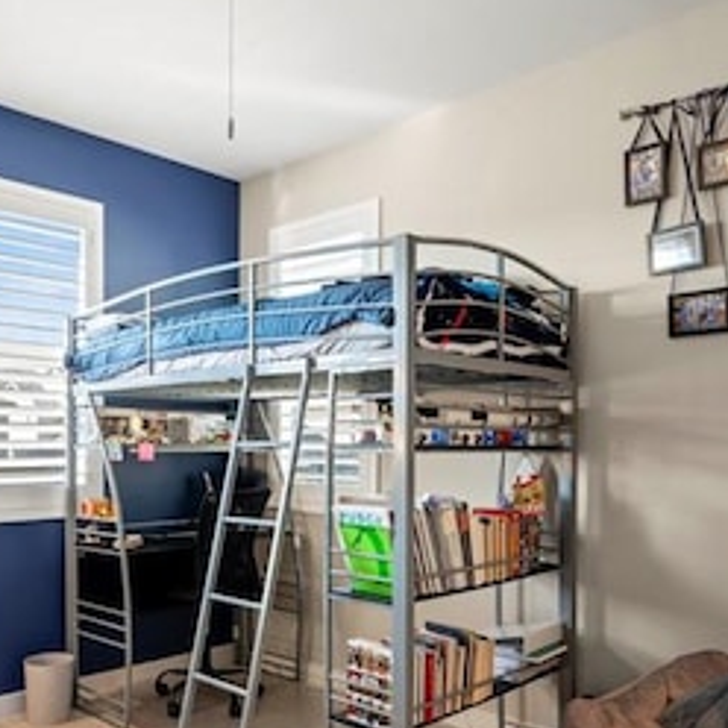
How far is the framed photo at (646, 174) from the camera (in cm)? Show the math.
Endpoints: (646, 143), (646, 204)
Physical size ≈ 22.9 cm
Size in pixels = 204 − 143 = 61 px
Focal length ≈ 810 px
Depth = focal length × physical size ÷ size in pixels = 810 × 22.9 ÷ 61 = 304.1 cm
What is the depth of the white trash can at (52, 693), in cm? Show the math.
Endpoints: (49, 651), (49, 725)
Physical size ≈ 33.8 cm
Size in pixels = 725 − 651 = 74 px
Depth = focal length × physical size ÷ size in pixels = 810 × 33.8 ÷ 74 = 370.0 cm
